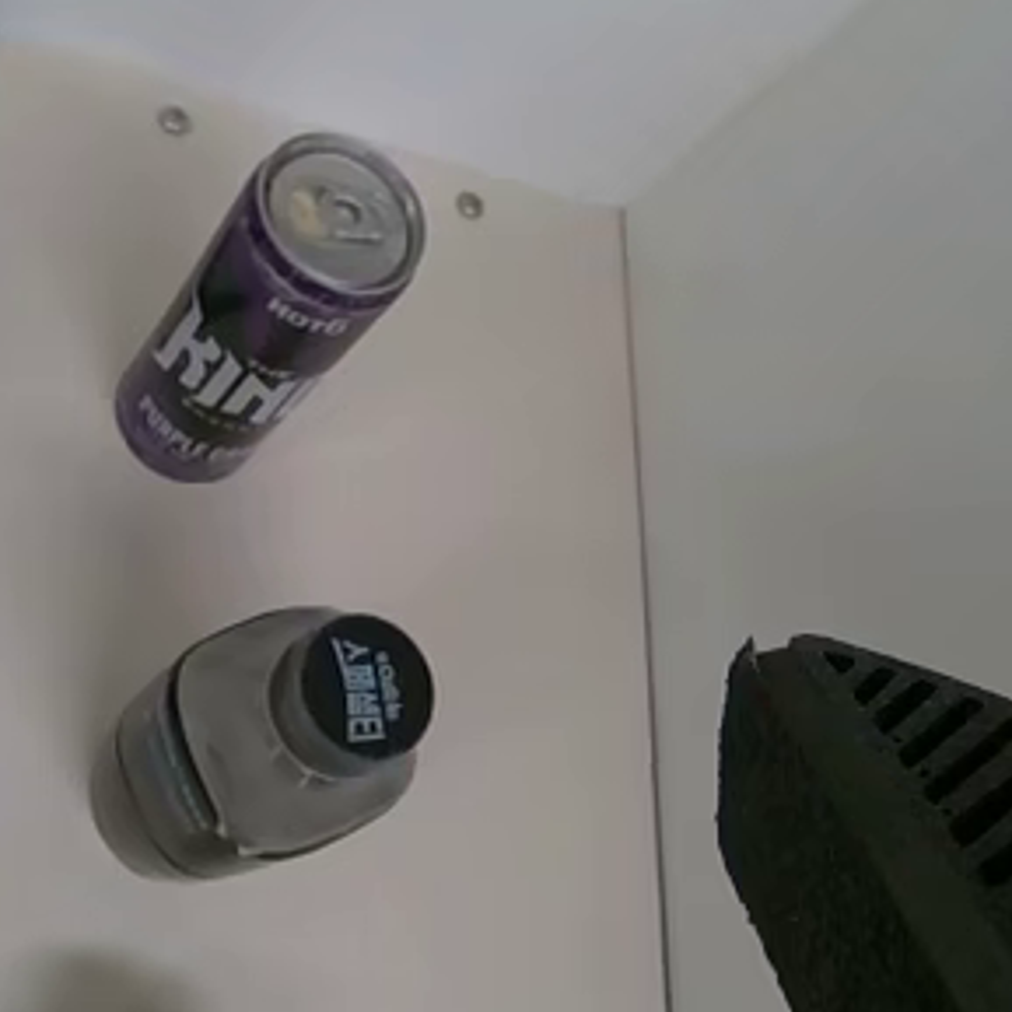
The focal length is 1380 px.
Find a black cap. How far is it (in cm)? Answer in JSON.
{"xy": [369, 691], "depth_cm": 35.0}
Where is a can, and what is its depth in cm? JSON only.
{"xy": [323, 236], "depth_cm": 40.4}
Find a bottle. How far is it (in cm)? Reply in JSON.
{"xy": [285, 726], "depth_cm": 35.1}
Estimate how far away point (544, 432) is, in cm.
61.3
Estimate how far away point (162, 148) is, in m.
0.571
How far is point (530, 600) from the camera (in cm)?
58.2
